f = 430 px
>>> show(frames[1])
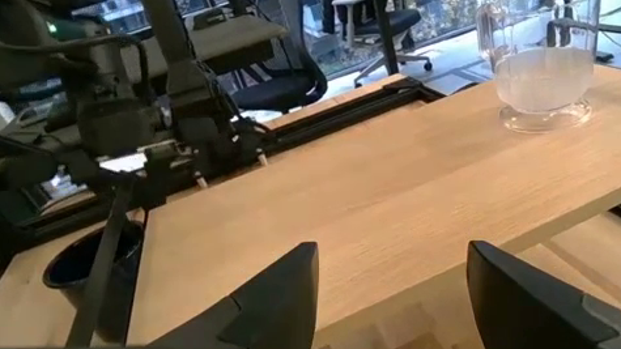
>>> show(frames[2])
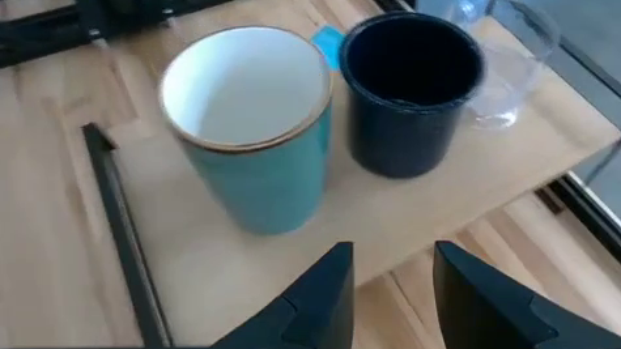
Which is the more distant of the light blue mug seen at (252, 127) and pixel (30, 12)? pixel (30, 12)
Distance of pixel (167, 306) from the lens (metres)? 0.295
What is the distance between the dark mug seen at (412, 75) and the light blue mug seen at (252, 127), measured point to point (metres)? 0.169
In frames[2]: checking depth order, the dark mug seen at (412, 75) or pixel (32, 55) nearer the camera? dark mug seen at (412, 75)
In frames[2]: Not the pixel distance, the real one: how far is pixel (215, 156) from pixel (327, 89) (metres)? 0.070
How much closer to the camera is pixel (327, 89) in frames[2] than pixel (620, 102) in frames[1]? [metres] 0.048
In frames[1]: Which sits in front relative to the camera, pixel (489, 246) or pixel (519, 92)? pixel (489, 246)
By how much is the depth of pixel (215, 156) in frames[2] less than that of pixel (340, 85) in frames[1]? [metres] 3.227
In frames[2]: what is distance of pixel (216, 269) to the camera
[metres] 0.307
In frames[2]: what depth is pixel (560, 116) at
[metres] 0.365
